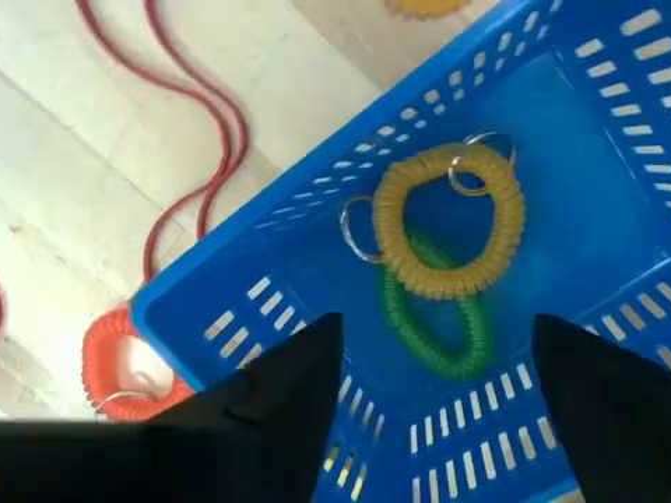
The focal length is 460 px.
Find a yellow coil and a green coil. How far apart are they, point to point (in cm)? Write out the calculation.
Yellow coil: at (434, 284), depth ≈ 15.2 cm
Green coil: at (459, 363), depth ≈ 17.4 cm
Difference in the image plane ≈ 3.4 cm
Depth difference = 17.4 - 15.2 = 2.2 cm
Total distance = sqrt(difference in the image plane^2 + depth difference^2) = sqrt(3.4^2 + 2.2^2) = 4.0 cm
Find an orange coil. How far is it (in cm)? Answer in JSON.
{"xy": [111, 327], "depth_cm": 18.6}
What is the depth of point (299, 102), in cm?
15.6
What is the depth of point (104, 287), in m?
0.184
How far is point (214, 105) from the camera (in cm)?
15.9
